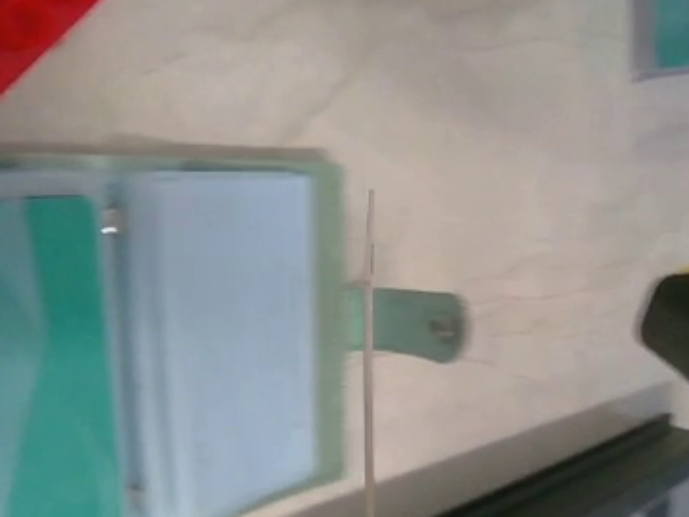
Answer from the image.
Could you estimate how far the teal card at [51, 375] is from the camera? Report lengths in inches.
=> 7 in
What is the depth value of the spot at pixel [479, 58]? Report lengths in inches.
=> 12 in
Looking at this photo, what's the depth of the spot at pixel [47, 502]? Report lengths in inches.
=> 7 in
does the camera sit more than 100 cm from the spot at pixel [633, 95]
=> Nope
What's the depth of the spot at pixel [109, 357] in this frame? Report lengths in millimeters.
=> 182 mm
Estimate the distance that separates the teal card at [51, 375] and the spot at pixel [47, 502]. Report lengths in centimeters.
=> 3 cm
